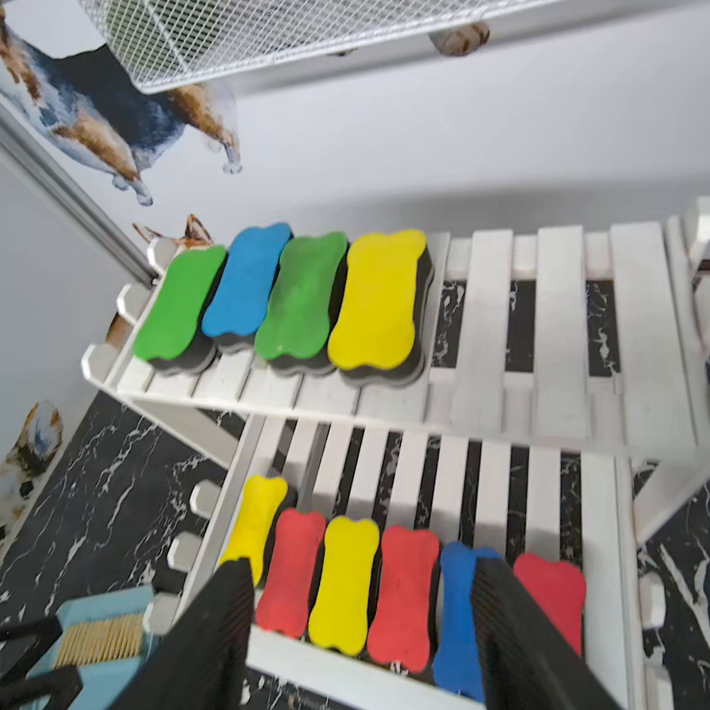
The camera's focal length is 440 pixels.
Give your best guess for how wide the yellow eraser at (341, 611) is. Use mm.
32mm
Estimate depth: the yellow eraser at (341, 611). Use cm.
27cm
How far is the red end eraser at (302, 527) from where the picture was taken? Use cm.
30cm
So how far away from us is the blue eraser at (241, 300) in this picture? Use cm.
22cm
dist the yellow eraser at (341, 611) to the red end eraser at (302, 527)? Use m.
0.06m
